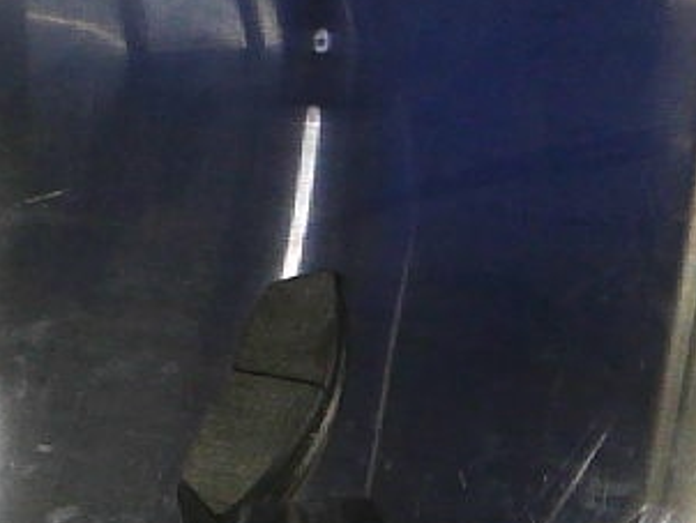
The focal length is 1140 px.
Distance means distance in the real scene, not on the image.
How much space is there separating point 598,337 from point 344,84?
0.562 feet

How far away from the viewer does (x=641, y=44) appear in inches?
19.23

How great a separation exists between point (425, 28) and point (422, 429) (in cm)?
21.9

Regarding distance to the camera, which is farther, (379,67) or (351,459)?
(379,67)

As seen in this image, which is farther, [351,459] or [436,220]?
[436,220]

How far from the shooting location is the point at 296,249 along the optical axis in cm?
42.1

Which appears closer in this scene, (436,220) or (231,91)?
(436,220)

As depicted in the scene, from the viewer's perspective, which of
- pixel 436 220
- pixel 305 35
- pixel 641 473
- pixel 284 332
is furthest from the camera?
pixel 305 35

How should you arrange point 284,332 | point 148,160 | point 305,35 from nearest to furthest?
point 284,332 → point 148,160 → point 305,35

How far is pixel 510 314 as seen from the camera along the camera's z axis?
390 mm

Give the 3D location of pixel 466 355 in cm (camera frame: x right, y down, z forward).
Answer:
(4.0, 3.2, 37.9)

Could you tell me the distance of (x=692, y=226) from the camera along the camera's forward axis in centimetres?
41.2

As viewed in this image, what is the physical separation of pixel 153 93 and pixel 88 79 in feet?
0.111

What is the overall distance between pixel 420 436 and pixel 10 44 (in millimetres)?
297

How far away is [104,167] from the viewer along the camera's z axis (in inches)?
18.30

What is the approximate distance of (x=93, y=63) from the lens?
0.517 metres

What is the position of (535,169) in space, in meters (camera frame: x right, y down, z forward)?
(0.072, -0.035, 0.441)

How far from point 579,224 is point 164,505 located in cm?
18.1

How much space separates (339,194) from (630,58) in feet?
0.462

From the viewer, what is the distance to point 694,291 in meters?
0.390

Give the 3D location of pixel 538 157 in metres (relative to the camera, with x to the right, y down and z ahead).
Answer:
(0.074, -0.040, 0.446)

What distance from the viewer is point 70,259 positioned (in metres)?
0.429

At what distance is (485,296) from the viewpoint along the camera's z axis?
1.303 feet
